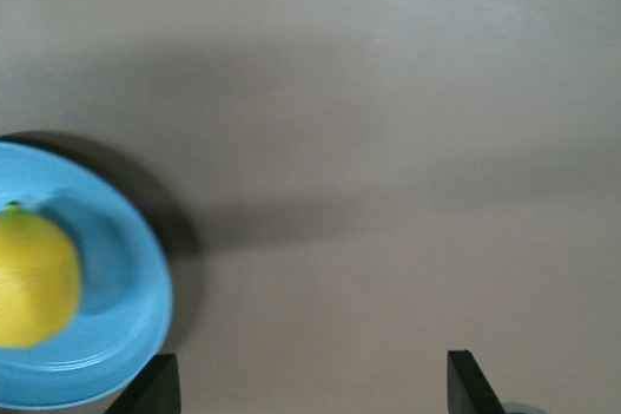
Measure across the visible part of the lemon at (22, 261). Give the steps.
Physical span ≈ 8.5 cm
Endpoints: (22, 209), (22, 348)
Span in pixels = 348 - 209 = 139 px
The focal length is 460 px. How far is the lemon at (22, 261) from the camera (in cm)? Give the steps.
Distance from the camera = focal length * physical span / span in pixels = 460 * 8.5 / 139 = 28.1 cm
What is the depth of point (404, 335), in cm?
35.7
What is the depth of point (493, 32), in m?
0.286
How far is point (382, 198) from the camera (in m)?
0.319
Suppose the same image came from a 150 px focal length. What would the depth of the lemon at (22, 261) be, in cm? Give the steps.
Distance from the camera = focal length * physical span / span in pixels = 150 * 8.5 / 139 = 9.2 cm
